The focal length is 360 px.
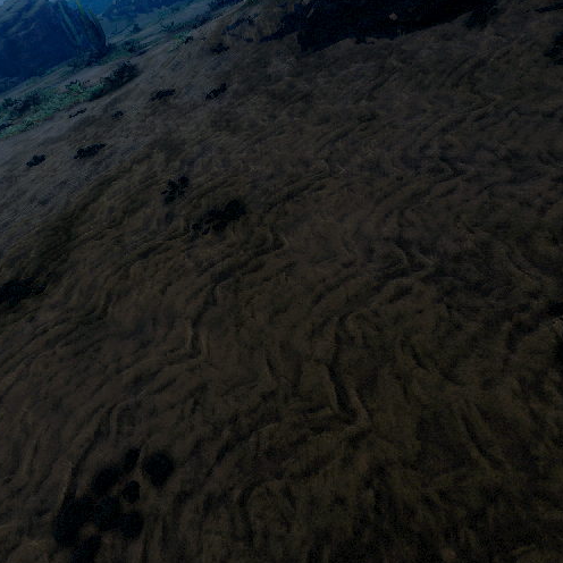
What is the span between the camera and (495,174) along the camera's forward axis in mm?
3564

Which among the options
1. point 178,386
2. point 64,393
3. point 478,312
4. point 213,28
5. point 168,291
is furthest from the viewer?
point 213,28

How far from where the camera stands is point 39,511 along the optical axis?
2.39 m

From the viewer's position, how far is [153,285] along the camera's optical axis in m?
3.91

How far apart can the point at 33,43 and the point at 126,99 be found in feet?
94.2

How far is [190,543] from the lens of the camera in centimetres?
199

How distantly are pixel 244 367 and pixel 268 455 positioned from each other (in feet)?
2.39

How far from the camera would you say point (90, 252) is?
4.91m

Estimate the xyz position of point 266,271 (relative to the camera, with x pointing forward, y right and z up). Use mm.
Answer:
(3514, -152, 86)

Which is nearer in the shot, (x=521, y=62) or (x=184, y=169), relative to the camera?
(x=521, y=62)

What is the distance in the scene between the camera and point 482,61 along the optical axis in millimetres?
5061

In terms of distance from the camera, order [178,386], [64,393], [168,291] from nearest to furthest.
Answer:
1. [178,386]
2. [64,393]
3. [168,291]

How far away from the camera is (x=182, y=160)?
6.32m

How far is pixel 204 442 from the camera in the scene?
7.94 feet

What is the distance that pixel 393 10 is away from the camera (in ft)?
23.0

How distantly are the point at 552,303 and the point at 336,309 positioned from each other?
1.45m

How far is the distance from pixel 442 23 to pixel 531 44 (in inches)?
78.3

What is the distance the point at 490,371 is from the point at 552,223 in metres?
1.51

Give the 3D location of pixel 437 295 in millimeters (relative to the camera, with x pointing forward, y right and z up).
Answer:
(2748, 1170, -113)

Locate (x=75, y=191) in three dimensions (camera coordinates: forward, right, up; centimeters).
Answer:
(689, -391, 169)

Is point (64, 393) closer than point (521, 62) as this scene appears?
Yes

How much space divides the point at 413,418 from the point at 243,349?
137cm

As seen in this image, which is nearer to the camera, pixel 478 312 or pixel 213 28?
pixel 478 312
